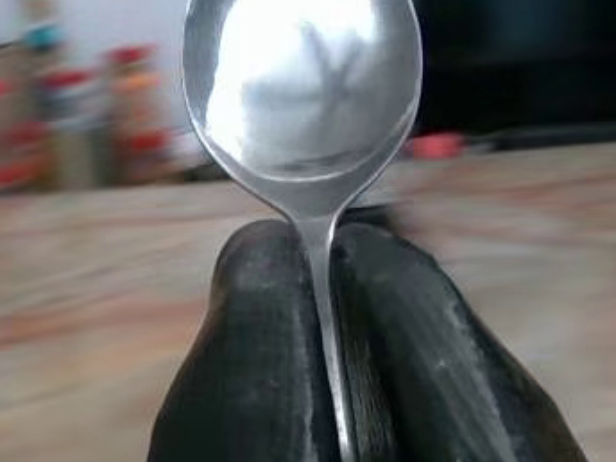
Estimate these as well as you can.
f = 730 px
<question>How far back from the lens is pixel column 196, row 58 (inches)? Roughly is fine.</question>
<answer>5 inches</answer>
<question>How far back from the lens is pixel column 570, row 162 (inches)? Roughly is fine.</question>
<answer>36 inches</answer>
<question>How far back from the lens is pixel column 366, row 49 (inches)? Roughly is fine.</question>
<answer>5 inches</answer>
<question>How far back from the lens is pixel column 290, row 292 (inches)? Roughly is fine.</question>
<answer>3 inches</answer>
<question>How far back from the lens is pixel column 538, row 389 (inches)? Roughly is fine.</question>
<answer>3 inches</answer>
